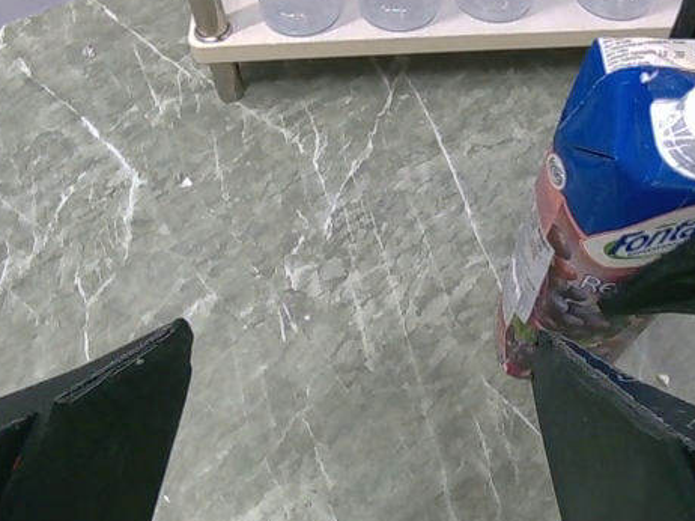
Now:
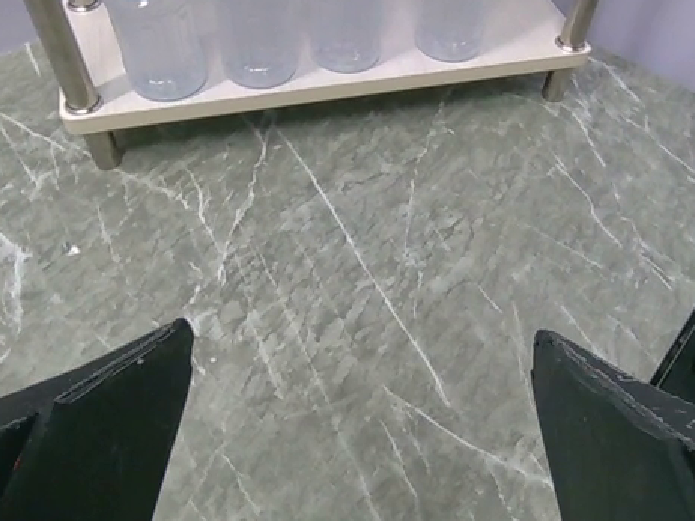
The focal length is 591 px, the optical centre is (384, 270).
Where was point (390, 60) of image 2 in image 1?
[542, 12]
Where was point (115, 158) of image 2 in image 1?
[237, 91]
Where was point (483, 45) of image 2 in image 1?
[655, 3]
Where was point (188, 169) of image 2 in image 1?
[309, 110]
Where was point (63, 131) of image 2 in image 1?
[191, 58]
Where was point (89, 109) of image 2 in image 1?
[218, 37]
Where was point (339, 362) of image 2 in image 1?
[437, 341]
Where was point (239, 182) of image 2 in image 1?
[359, 131]
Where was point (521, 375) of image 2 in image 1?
hidden
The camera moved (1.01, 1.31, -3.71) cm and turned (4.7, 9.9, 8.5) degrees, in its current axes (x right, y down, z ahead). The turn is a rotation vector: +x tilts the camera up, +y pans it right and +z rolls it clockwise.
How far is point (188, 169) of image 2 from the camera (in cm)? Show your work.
Match in image 1: (309, 110)
Lens distortion: small
Corrected for the turn = (309, 110) rotated by (-4.7, -9.9, -8.5) degrees = (184, 176)
Shift in y = 176 - 169 = 7 px, too small to triangulate
Depth ≈ 54.2 cm
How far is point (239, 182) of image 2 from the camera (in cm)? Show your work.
Match in image 1: (359, 131)
Lens distortion: small
Corrected for the turn = (359, 131) rotated by (-4.7, -9.9, -8.5) degrees = (239, 191)
Shift in y = 191 - 182 = 9 px, too small to triangulate
Depth ≈ 53.7 cm
